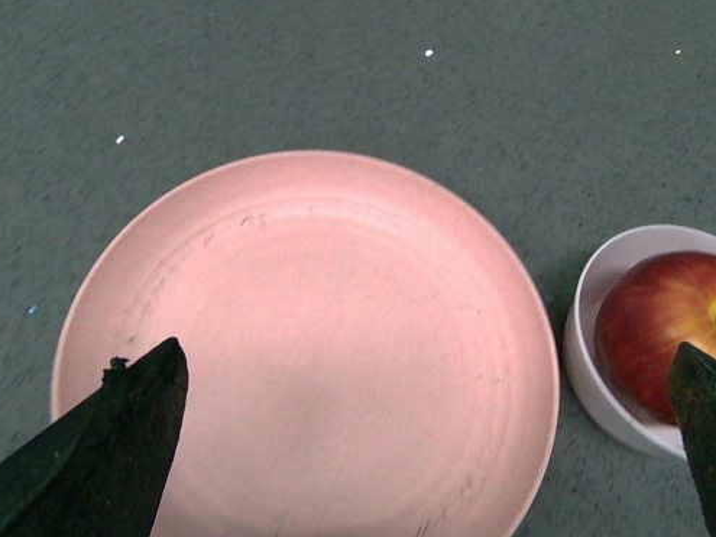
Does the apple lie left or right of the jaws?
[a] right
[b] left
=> [a] right
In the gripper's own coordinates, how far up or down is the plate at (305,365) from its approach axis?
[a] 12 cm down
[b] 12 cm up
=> [a] 12 cm down
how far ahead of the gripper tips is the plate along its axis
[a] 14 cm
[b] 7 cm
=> [a] 14 cm
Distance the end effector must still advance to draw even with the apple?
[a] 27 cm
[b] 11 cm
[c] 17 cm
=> [b] 11 cm
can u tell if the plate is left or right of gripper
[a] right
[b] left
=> [b] left
